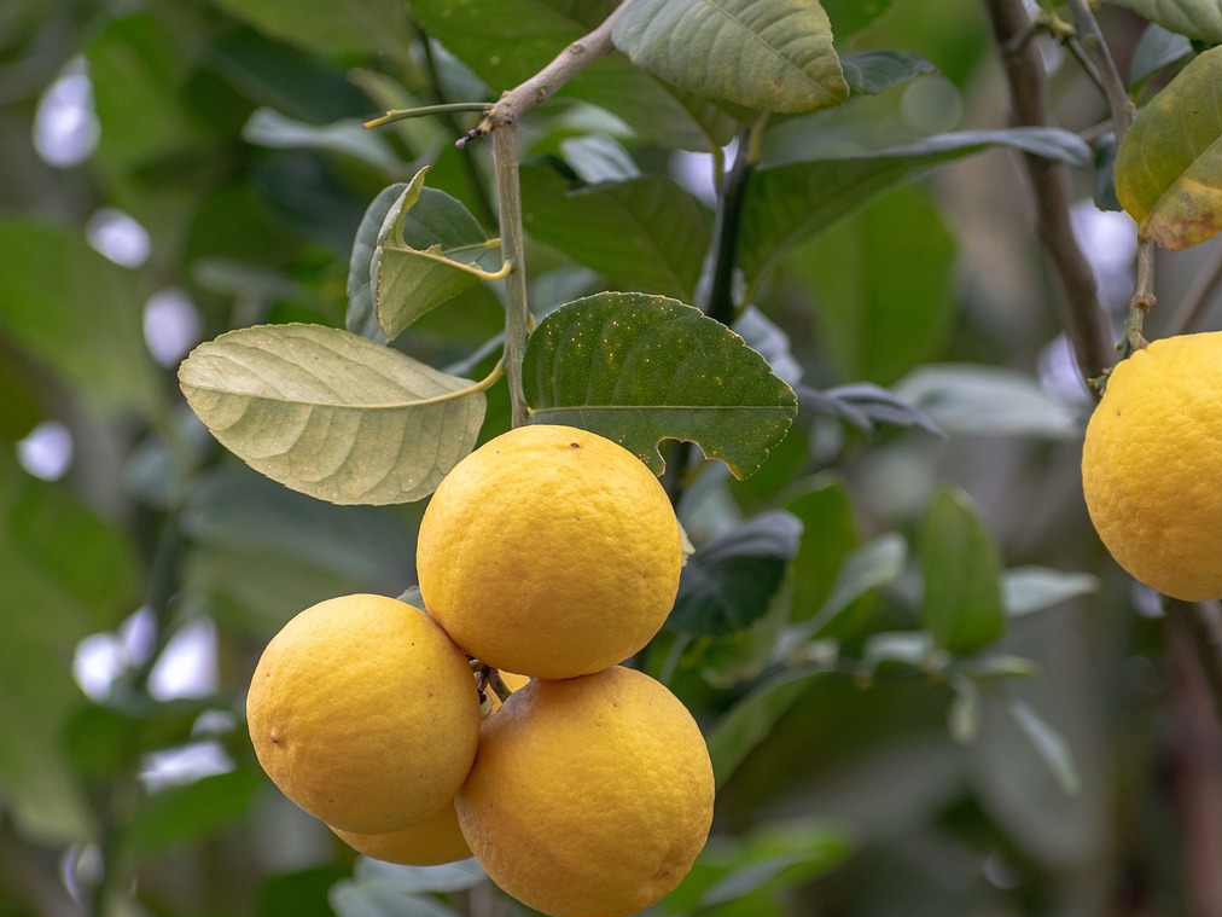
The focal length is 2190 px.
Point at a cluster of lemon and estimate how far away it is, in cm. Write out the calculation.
Position in the image: (568, 723)
Edge pixels: (461, 857), (577, 430)
Span in the image = √((577 − 461)² + (857 − 430)²) = 442 px
Actual span ≈ 11.2 cm
Distance from the camera = focal length × actual span / span in the image = 2190 × 11.2 / 442 = 55.5 cm
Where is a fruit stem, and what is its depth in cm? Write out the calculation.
Position in the image: (513, 263)
Edge pixels: (507, 125), (517, 424)
Span in the image = √((517 − 507)² + (424 − 125)²) = 299 px
Actual span ≈ 7.6 cm
Distance from the camera = focal length × actual span / span in the image = 2190 × 7.6 / 299 = 55.7 cm
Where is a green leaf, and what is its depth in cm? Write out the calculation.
Position in the image: (859, 183)
Edge pixels: (744, 222), (1077, 137)
Span in the image = √((1077 − 744)² + (222 − 137)²) = 344 px
Actual span ≈ 11.1 cm
Distance from the camera = focal length × actual span / span in the image = 2190 × 11.1 / 344 = 70.7 cm
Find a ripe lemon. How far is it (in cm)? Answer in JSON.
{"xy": [1214, 463], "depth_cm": 55.9}
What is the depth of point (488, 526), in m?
0.54
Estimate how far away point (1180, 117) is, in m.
0.57
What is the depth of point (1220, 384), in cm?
56.2
